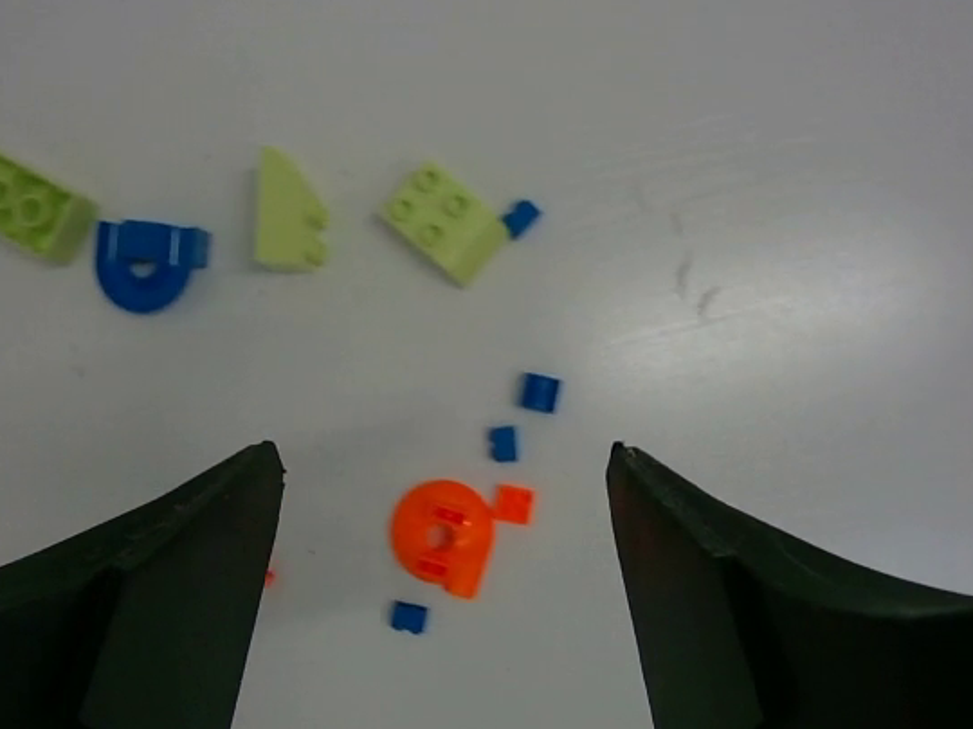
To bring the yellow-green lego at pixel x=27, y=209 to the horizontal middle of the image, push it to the right.
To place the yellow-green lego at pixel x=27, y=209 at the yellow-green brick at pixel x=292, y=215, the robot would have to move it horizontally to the right in the image.
